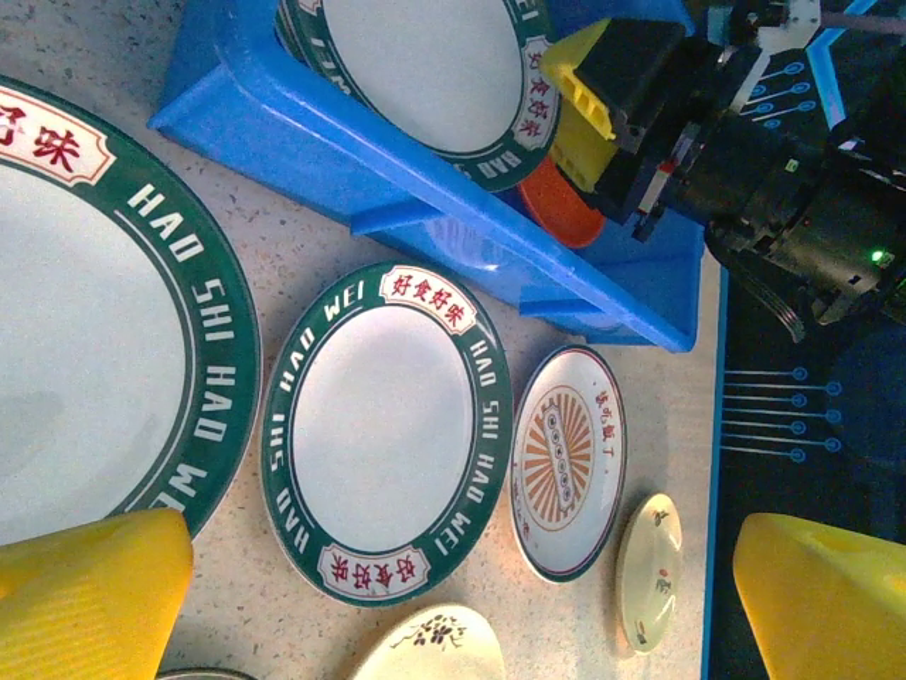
* **the orange plate at [555, 204] offset from the fingertips along pointing direction:** 34.2 centimetres
* **the green-rimmed plate at [388, 417] depth value:** 30.1 centimetres
* **the orange plate at [555, 204] lateral displacement from the jaws:** 6.8 centimetres to the right
* **the green-rimmed plate at [388, 417] lateral side relative to the gripper:** Left
